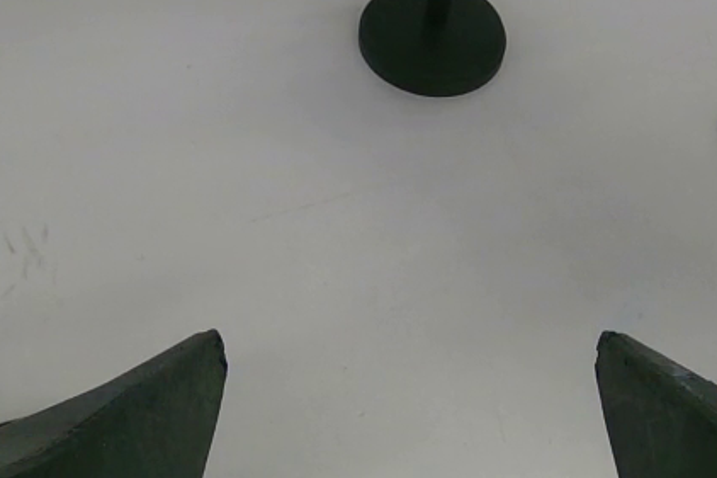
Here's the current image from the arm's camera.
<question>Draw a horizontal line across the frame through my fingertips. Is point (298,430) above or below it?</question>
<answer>below</answer>
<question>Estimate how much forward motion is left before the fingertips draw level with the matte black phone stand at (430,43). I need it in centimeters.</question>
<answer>35.8 cm</answer>
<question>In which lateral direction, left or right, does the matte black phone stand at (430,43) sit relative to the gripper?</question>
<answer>right</answer>
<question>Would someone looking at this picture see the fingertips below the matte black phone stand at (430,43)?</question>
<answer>yes</answer>
